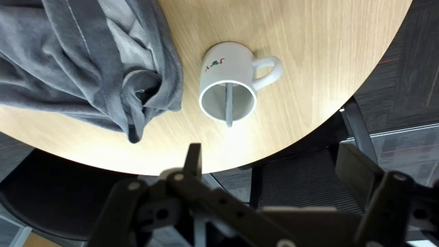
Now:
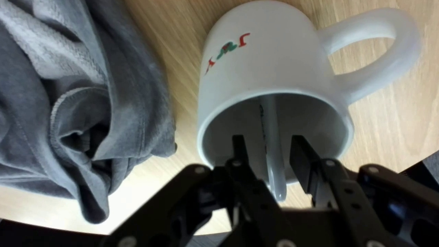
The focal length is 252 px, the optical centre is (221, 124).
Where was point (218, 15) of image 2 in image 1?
[212, 45]
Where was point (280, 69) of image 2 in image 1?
[233, 74]
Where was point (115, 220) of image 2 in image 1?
[125, 158]
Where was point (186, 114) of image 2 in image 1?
[187, 90]
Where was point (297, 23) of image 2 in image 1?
[244, 56]
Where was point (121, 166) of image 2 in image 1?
[149, 114]
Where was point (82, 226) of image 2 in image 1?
[99, 162]
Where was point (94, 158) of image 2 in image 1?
[144, 105]
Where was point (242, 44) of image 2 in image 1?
[221, 62]
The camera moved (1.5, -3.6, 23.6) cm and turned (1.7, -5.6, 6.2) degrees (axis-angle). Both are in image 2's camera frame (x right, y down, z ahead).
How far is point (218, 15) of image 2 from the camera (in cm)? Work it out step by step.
In image 1: (212, 45)
Lens distortion: small
Corrected for the turn = (212, 45) rotated by (-1.7, 5.6, -6.2) degrees = (229, 53)
Disparity in y = 53 - 15 = 38 px
Pixels from centre = 53 - 124 = -71 px
Depth = (focal length * move down - pixels from centre * move ahead) / disparity = (252 * (-3.6) - (-71) * 23.6) / 38 = (-907.2 - (-1675.6)) / 38 = 768.4 / 38 = 20.2 cm
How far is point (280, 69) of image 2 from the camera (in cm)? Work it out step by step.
In image 1: (233, 74)
Lens distortion: small
Corrected for the turn = (233, 74) rotated by (-1.7, 5.6, -6.2) degrees = (253, 79)
Disparity in x = 253 - 280 = -27 px
Pixels from centre = 253 - 221 = 32 px
Depth = (focal length * move right - pixels from centre * move ahead) / disparity = (252 * 1.5 - 32 * 23.6) / (-27) = (378 - 755.2) / (-27) = -377.2 / (-27) = 14.0 cm
